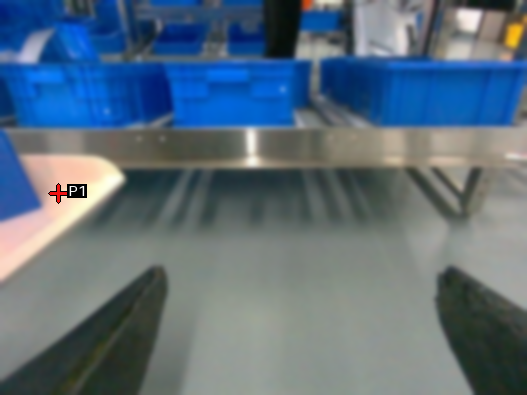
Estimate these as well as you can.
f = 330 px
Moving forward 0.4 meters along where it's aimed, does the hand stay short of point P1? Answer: No.
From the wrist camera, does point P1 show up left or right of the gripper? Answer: Left.
